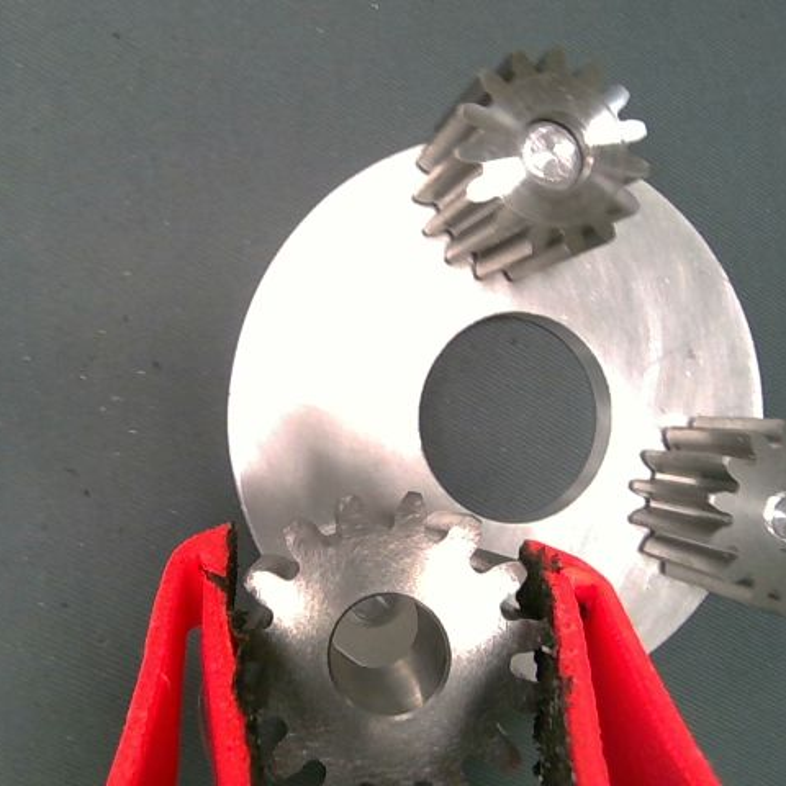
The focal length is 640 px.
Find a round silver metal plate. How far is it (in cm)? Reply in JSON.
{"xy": [359, 303], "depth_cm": 15.1}
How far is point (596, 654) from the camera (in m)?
0.08
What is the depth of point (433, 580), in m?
0.08
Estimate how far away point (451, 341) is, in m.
0.16
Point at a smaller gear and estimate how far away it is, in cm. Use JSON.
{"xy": [403, 670], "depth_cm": 8.2}
